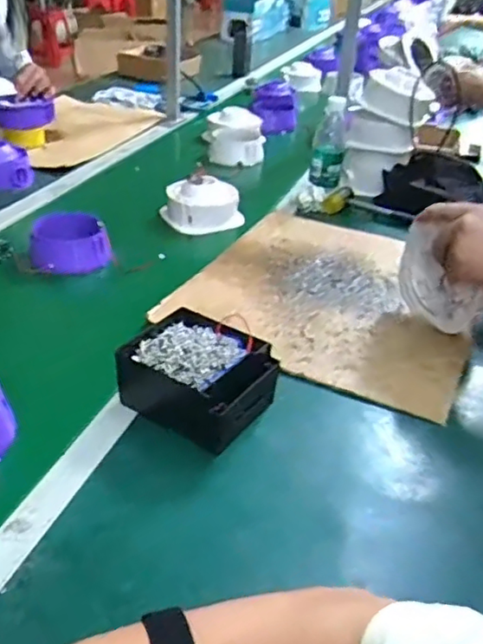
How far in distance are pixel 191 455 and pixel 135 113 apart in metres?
1.34

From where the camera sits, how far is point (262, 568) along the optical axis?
21.63 inches

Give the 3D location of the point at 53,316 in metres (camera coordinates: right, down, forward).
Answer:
(-0.332, -0.008, 1.053)

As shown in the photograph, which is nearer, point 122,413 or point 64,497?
point 64,497

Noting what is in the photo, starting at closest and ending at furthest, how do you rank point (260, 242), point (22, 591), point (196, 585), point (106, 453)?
point (22, 591) → point (196, 585) → point (106, 453) → point (260, 242)

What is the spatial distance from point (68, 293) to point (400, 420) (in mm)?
640

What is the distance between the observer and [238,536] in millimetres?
570

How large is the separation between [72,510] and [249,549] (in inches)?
6.73

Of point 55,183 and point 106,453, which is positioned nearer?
point 106,453

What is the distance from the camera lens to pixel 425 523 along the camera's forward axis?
1.911 feet

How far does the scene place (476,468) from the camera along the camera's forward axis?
0.63 metres

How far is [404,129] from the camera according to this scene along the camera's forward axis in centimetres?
123.9

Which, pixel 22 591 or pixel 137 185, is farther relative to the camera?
pixel 137 185

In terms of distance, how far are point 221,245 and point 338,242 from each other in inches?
10.46

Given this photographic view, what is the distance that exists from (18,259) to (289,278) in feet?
1.42

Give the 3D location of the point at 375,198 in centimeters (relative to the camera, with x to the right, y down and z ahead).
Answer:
(27.6, -25.4, 132.3)

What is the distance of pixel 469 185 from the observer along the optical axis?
1191 mm

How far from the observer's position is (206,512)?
581mm

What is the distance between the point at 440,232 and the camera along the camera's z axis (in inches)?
31.38

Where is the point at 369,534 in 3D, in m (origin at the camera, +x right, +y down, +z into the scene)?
(0.122, 0.204, 0.578)

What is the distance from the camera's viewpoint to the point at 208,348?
0.66 m

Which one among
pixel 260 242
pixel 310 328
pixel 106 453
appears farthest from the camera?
pixel 260 242

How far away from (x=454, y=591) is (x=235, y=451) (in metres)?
0.24
